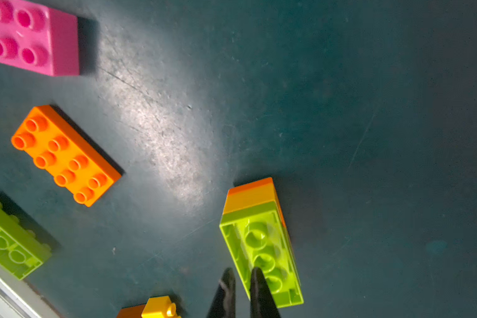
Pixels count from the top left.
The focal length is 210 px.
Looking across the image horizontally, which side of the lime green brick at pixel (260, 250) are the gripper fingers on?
left
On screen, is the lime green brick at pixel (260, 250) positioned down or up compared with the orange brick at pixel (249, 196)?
down
